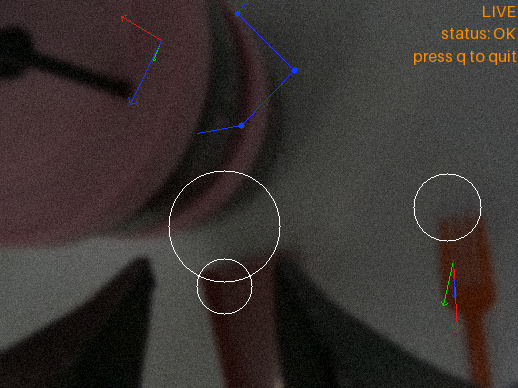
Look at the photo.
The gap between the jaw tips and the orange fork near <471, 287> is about 167 mm.
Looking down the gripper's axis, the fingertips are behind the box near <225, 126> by 68 mm.
